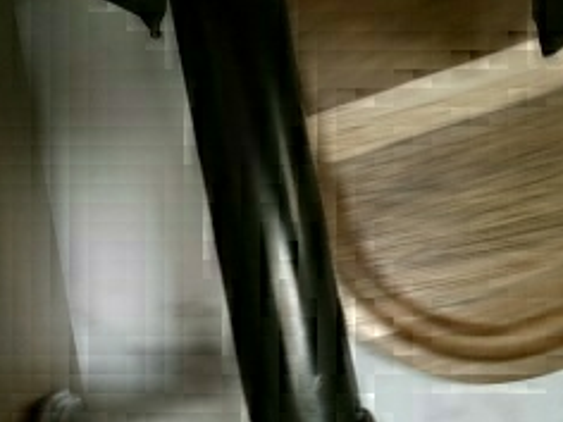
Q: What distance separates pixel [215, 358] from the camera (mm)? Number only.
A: 216
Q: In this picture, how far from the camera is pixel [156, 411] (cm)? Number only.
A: 21.4
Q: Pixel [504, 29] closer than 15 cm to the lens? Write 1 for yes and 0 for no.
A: 0
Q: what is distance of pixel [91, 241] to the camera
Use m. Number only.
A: 0.210
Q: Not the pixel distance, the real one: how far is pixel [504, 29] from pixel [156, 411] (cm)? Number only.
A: 14.6
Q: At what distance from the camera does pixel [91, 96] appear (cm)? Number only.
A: 20.9
